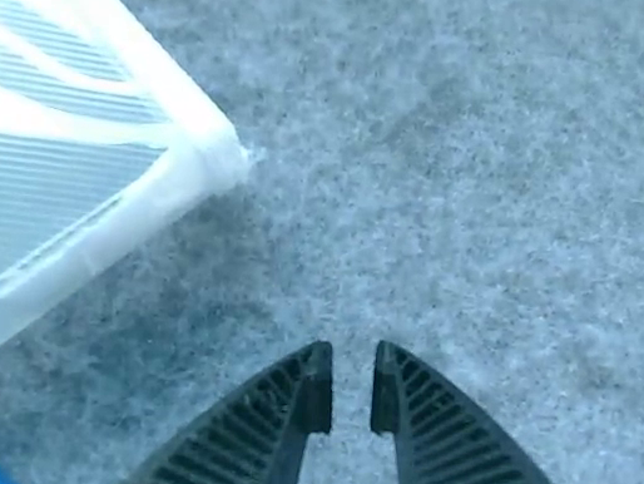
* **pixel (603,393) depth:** 0.15m.
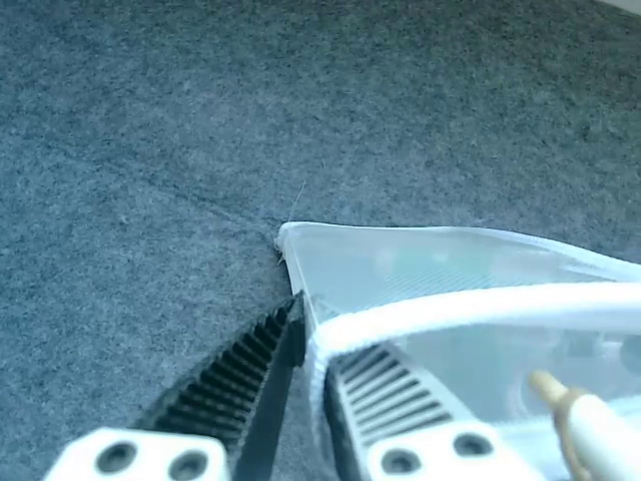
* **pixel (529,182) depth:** 0.33m.
